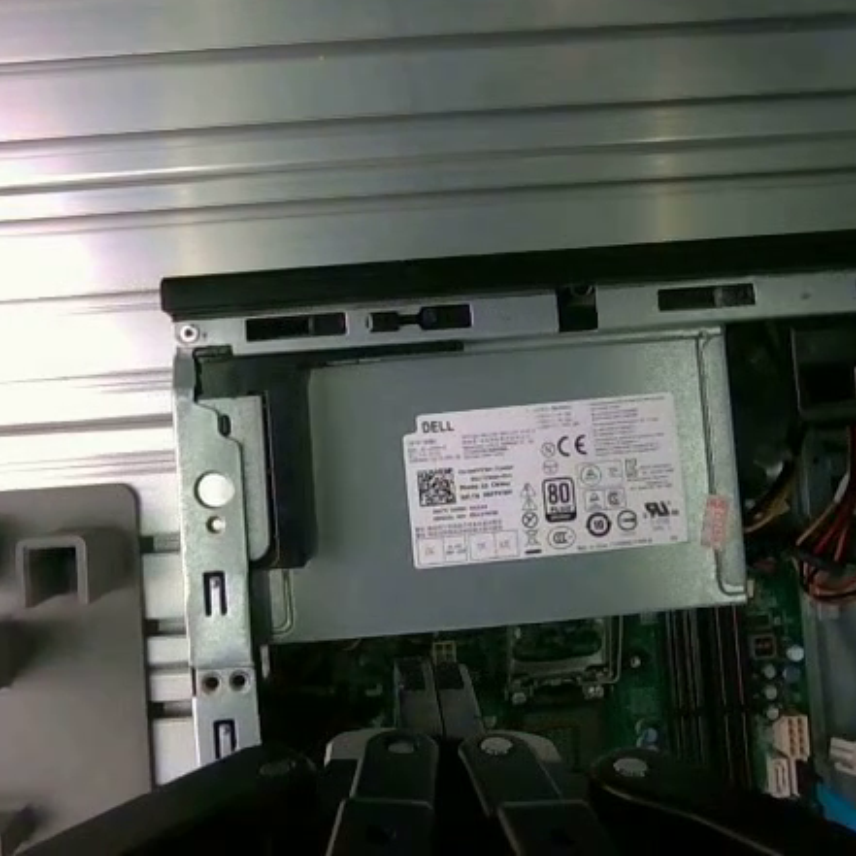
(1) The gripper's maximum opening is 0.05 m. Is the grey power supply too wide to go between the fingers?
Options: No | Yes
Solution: Yes
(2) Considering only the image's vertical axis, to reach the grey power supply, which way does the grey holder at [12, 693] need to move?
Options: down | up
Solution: up
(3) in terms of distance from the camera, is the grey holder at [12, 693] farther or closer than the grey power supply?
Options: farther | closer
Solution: farther
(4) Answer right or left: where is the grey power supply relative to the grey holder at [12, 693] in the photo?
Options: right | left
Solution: right
